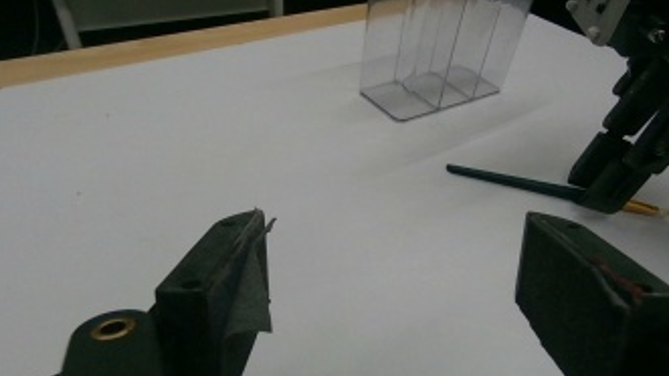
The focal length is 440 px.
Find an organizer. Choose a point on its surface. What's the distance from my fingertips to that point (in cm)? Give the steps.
Where the fingertips would meet: at (389, 251), depth ≈ 11.4 cm
Organizer: at (443, 47), depth ≈ 36.9 cm
Ahead = object depth - fingertip depth = 36.9 - 11.4 = 25.5 cm
Right of the fingertips ≈ 6.8 cm
Down from the fingertips ≈ -15.5 cm
Total distance = sqrt(ahead^2 + right^2 + down^2) = sqrt(25.5^2 + 6.8^2 + (-15.5)^2) = 30.6 cm
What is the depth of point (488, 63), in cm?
40.2
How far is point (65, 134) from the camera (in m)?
0.35
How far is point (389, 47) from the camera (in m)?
0.37
